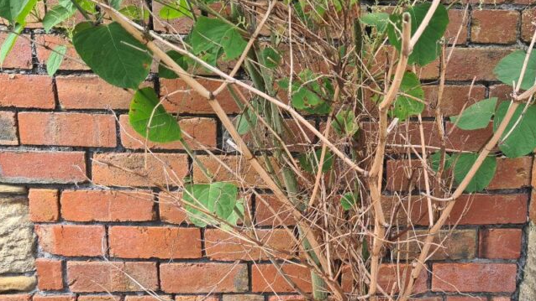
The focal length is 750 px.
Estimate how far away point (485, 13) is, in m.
1.725
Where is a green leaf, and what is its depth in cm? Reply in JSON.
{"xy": [112, 54], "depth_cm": 139.8}
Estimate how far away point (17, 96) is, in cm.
172.8
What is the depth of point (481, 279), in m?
1.869
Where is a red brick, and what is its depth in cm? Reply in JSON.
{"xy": [4, 90], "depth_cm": 172.4}
